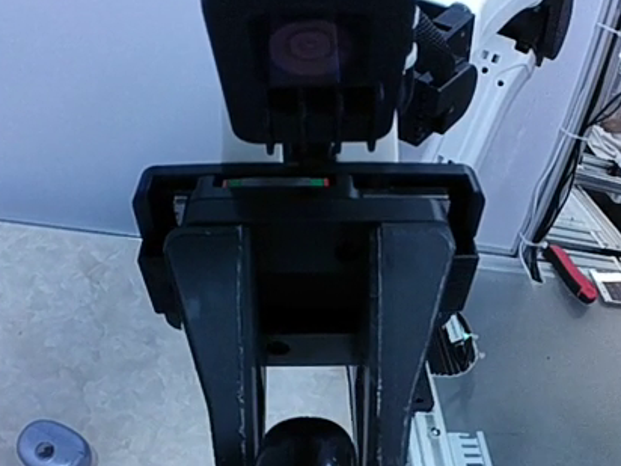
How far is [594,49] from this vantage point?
23.22 inches

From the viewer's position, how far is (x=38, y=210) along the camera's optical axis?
698 mm

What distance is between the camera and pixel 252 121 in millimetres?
107

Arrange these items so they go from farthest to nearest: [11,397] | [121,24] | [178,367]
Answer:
1. [121,24]
2. [178,367]
3. [11,397]

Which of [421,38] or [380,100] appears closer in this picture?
[380,100]

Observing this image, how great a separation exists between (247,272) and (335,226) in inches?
1.01

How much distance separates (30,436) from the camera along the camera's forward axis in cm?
36.0

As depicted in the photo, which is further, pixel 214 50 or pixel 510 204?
pixel 510 204

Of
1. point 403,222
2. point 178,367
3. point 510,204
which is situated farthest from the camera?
point 510,204

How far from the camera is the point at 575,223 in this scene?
2.959 ft

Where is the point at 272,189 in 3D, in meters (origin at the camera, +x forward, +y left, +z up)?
(0.142, 0.010, 0.012)

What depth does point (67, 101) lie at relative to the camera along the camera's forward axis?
2.023 feet

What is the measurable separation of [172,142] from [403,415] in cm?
59.9

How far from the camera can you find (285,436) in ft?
0.29

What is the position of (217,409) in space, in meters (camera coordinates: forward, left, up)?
(0.108, 0.020, -0.037)

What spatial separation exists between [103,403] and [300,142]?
404mm

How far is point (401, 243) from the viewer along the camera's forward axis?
0.420 feet

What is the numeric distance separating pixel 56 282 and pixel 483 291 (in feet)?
1.72

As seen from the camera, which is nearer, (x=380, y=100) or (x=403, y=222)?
(x=380, y=100)

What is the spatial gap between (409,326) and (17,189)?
718 millimetres

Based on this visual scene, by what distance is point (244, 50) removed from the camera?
0.287 feet

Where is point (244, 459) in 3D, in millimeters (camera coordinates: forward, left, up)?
(103, 13, -47)

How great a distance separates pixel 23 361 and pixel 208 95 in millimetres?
370
